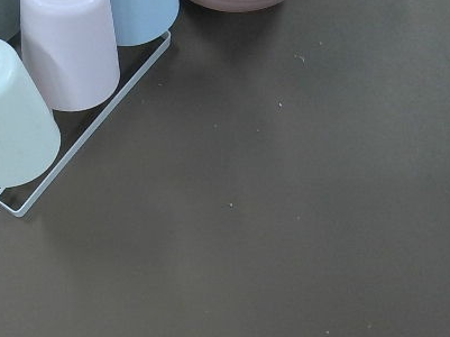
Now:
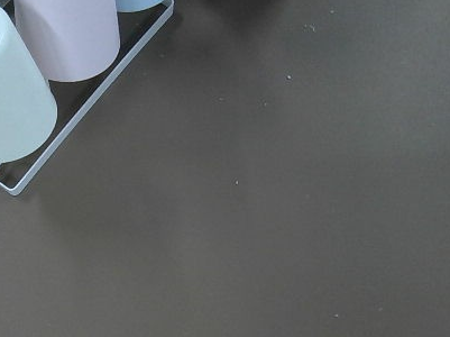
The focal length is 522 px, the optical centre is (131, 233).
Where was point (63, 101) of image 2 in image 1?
[66, 129]
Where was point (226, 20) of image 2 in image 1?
[220, 51]
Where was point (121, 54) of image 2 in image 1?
[121, 84]
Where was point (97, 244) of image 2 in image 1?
[97, 263]
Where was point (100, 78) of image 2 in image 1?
[101, 106]
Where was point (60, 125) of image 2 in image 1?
[62, 151]
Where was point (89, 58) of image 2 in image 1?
[90, 89]
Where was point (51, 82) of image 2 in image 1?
[54, 111]
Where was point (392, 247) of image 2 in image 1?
[379, 267]
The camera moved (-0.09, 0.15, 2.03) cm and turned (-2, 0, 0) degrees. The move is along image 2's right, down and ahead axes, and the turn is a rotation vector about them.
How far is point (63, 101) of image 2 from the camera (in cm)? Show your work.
Match in image 1: (66, 129)
Lens distortion: small
Corrected for the turn = (66, 129) rotated by (2, 0, 0) degrees = (66, 110)
Parallax in y = 110 − 101 = 9 px, too small to triangulate
Estimated depth ≈ 45.9 cm
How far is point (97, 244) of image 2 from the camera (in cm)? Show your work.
Match in image 1: (97, 263)
Lens distortion: small
Corrected for the turn = (97, 263) rotated by (2, 0, 0) degrees = (97, 245)
Parallax in y = 245 − 244 = 1 px, too small to triangulate
Estimated depth ≈ 43.0 cm
